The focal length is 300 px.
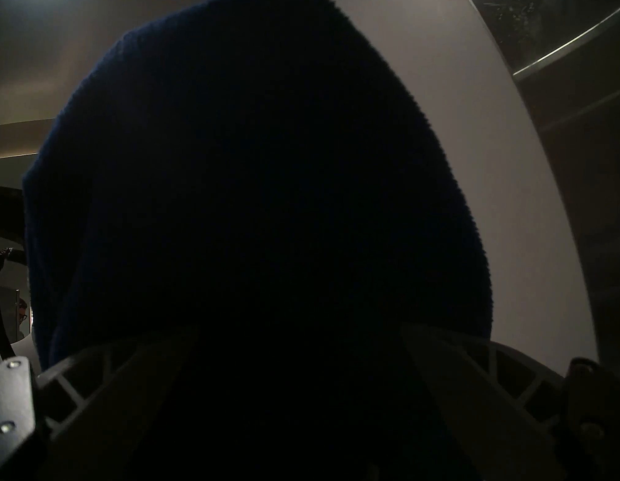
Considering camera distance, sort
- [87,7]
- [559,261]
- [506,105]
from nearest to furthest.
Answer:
[559,261]
[506,105]
[87,7]

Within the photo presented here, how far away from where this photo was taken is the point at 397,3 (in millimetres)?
316

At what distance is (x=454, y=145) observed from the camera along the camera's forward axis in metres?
0.26

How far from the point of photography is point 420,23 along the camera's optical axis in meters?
0.28

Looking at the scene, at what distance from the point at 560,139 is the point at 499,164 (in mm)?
57

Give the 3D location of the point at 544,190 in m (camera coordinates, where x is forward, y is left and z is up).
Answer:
(0.172, -0.147, 0.031)

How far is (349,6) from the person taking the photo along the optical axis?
44.6 cm

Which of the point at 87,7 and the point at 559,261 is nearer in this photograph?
the point at 559,261

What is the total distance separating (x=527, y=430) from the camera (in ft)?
0.17

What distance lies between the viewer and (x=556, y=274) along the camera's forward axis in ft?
0.57

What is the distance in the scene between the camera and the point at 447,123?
265 millimetres

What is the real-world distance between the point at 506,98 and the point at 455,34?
3.41 inches

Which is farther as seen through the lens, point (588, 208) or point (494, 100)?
point (494, 100)

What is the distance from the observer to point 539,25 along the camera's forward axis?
0.488ft

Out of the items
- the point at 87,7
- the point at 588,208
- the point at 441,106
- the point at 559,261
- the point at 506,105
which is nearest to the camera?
the point at 588,208

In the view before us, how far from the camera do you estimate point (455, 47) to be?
23.4 cm

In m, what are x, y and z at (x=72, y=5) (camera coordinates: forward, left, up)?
(1.059, 1.096, 1.103)

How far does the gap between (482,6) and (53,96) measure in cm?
227.0

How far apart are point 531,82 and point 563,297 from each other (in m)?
0.14

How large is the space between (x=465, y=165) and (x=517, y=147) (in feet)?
0.19

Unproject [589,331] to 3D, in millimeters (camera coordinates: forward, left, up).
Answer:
(148, -163, -52)

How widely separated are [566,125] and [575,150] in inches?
0.61

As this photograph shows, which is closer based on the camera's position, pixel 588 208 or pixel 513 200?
pixel 588 208
